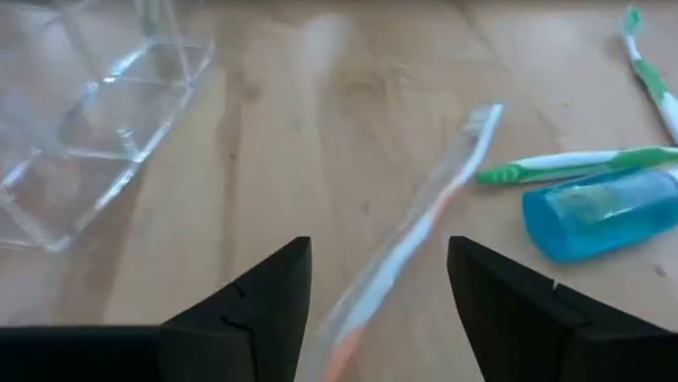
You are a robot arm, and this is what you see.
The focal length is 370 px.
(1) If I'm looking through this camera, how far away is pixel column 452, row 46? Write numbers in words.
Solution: Twenty-seven centimetres.
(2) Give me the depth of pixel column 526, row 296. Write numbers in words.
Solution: Seven centimetres.
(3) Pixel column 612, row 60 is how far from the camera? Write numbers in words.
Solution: Twenty-six centimetres.
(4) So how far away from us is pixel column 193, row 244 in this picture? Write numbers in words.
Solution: Fifteen centimetres.
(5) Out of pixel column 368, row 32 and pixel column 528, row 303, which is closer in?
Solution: Pixel column 528, row 303.
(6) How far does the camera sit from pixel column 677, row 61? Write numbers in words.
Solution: Twenty-seven centimetres.
